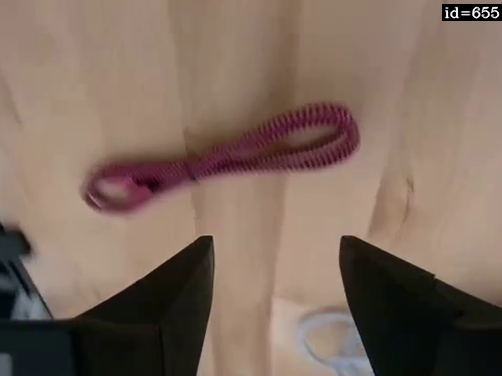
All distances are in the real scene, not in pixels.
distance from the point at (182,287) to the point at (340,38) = 4 inches.
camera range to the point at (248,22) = 5 inches.
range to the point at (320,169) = 6 inches.
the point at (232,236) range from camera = 7 inches.
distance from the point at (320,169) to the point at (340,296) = 3 inches.
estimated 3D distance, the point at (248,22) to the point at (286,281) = 6 inches.
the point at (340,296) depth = 8 inches.
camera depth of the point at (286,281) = 8 inches.
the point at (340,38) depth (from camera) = 5 inches.
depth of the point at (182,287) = 3 inches.
